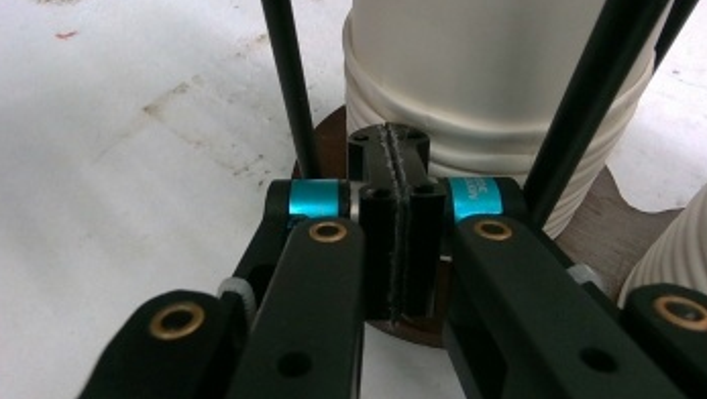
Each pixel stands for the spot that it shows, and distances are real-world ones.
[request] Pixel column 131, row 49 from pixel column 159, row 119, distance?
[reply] Roughly 6.3 centimetres
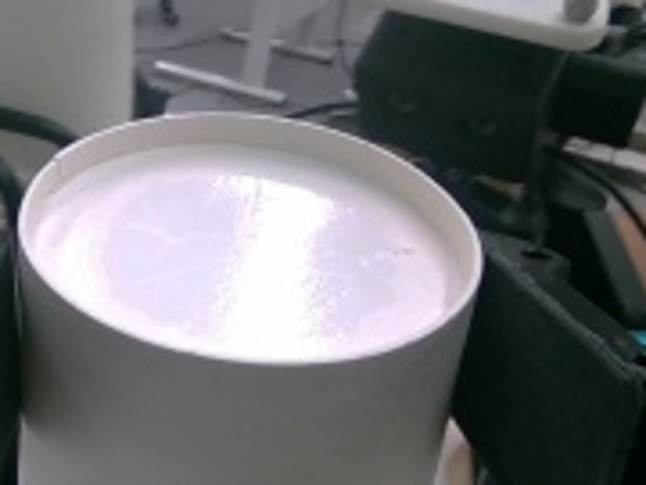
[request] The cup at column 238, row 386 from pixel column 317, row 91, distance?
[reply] Roughly 292.0 centimetres
